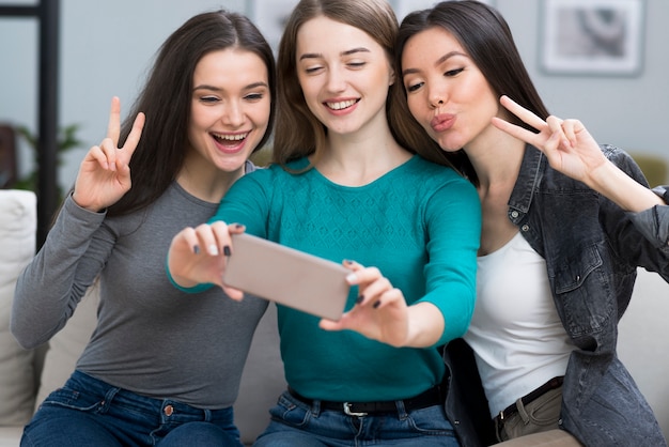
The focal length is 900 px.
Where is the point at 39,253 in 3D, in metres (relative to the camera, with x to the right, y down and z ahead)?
(-0.56, 0.06, 1.69)

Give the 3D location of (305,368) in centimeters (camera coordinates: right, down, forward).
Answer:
(-5, 27, 165)

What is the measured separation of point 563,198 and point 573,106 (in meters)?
4.86

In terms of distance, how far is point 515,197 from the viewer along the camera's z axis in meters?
1.66

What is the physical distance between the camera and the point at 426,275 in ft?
4.97

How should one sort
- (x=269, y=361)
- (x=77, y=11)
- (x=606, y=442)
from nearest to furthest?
(x=606, y=442)
(x=269, y=361)
(x=77, y=11)

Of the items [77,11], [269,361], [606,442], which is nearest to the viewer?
[606,442]

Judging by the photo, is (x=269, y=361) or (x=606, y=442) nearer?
(x=606, y=442)

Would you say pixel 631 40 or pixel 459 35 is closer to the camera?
pixel 459 35

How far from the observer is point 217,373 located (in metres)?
1.74

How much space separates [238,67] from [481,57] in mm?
451

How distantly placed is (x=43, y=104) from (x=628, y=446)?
255 cm

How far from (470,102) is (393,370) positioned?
50 cm

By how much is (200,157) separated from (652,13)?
5333 millimetres

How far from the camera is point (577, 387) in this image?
5.24ft

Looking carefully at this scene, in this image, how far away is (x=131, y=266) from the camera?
171 cm

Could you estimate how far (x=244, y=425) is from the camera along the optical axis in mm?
2119

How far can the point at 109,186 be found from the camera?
1.62m

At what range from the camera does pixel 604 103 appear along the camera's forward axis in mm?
6309

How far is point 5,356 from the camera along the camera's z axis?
214cm

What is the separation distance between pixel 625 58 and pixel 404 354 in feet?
17.3

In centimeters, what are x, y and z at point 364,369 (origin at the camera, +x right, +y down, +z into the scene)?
(6, 26, 162)
